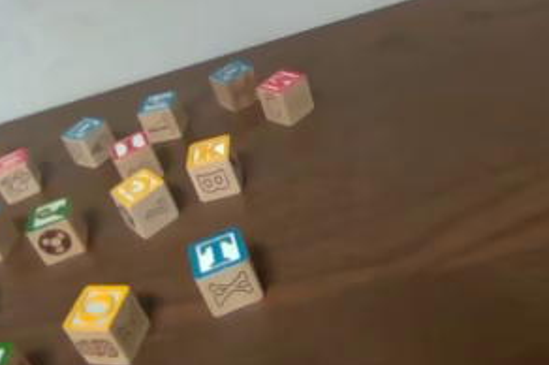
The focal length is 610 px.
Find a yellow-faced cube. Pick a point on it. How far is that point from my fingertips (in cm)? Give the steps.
Where the fingertips would meet: pixel (246, 360), depth ≈ 9.5 cm
Yellow-faced cube: pixel (106, 326), depth ≈ 30.8 cm
Ahead = object depth - fingertip depth = 30.8 - 9.5 = 21.3 cm
Right of the fingertips ≈ -7.1 cm
Down from the fingertips ≈ 6.1 cm
Total distance = √(ahead² + right² + down²) = √(21.3² + (-7.1)² + 6.1²) = 23.3 cm
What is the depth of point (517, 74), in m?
0.435
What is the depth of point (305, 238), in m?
0.362
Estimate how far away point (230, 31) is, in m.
0.611
